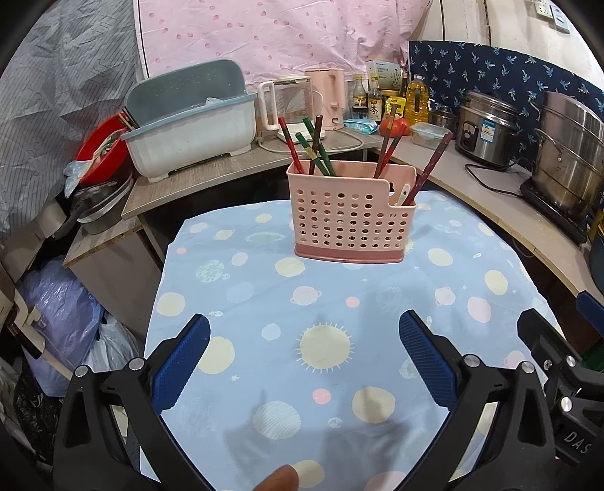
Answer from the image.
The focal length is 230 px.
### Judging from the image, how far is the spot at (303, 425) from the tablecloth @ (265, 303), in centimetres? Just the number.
17.7

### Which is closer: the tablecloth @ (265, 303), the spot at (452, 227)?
tablecloth @ (265, 303)

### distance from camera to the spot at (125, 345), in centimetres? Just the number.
66.6

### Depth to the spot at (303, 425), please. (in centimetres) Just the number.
19.2

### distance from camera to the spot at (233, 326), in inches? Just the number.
11.5

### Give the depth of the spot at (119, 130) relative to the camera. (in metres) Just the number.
0.530

